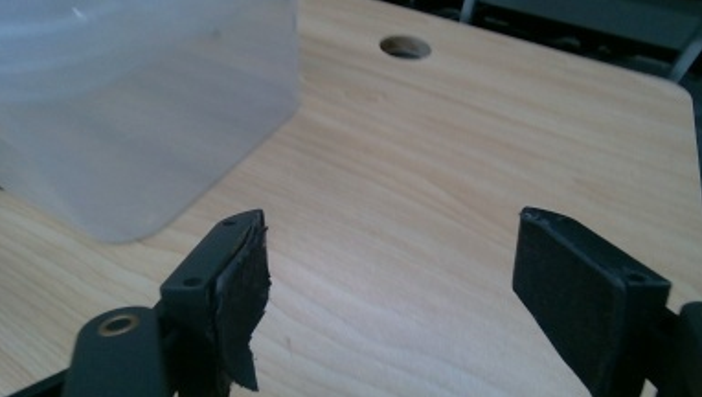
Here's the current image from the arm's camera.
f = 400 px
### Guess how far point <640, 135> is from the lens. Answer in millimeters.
Point <640, 135> lies at roughly 306 mm from the camera.

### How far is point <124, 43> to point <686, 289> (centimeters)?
The segment joining point <124, 43> and point <686, 289> has a length of 30.0 cm.

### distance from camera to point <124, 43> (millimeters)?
Seen from the camera, point <124, 43> lies at a depth of 163 mm.

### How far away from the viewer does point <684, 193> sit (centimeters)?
In camera coordinates, point <684, 193> has a depth of 26.3 cm.

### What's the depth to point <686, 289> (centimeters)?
Point <686, 289> has a depth from the camera of 21.1 cm.

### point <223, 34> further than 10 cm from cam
yep

